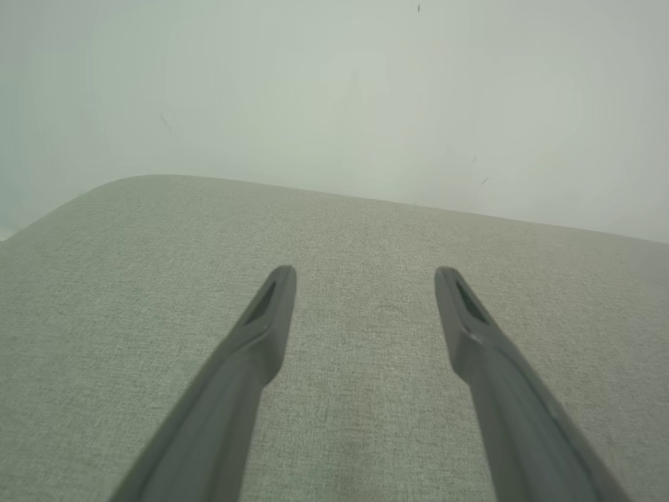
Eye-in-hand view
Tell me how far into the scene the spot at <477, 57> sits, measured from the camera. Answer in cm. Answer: 54.9 cm
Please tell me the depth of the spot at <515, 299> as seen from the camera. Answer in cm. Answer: 29.1 cm
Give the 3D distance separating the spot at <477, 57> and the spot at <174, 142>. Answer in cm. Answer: 53.2 cm
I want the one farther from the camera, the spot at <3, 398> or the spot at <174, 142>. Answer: the spot at <174, 142>
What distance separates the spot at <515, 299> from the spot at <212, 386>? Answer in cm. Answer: 28.6 cm
